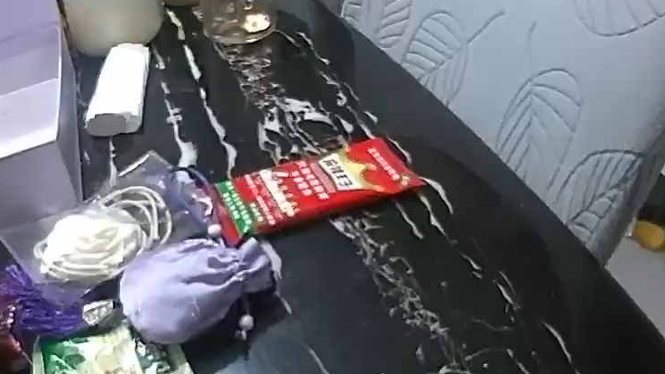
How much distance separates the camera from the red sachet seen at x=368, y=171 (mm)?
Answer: 355mm
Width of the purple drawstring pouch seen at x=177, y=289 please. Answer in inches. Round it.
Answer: 2in
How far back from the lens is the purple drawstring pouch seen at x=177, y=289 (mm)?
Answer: 263mm
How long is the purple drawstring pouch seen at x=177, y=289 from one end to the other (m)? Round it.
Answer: 0.08m
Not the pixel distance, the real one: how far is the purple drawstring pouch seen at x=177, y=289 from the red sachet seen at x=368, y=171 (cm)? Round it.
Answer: 16cm
